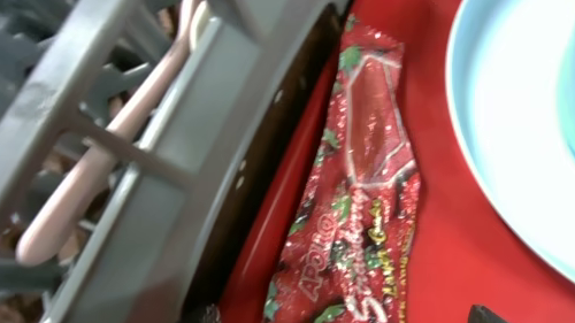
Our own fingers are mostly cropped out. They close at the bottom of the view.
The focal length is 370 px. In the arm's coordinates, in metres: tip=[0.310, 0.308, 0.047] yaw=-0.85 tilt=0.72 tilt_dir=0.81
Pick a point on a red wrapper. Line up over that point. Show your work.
Red wrapper: pixel (335, 306)
Going straight down, the gripper lands at: (352, 313)
Offset right in the image: about -0.007 m
Offset up in the image: about 0.003 m
Image right, in the arm's axes = (cos(yaw), sin(yaw)) = (cos(-0.85), sin(-0.85)) = (0.660, -0.751)
Image up, in the arm's axes = (-sin(yaw), cos(yaw)) = (0.751, 0.660)
Move = offset right * image right + offset up * image up = -0.007 * (0.660, -0.751) + 0.003 * (0.751, 0.660) = (-0.002, 0.007) m
Target = tip + move = (0.310, 0.308) + (-0.002, 0.007) = (0.308, 0.315) m
Length of the move = sqrt((-0.002)^2 + 0.007^2) = 0.007 m
Lined up before moving (within 0.02 m)? 0.007 < 0.02, so yes
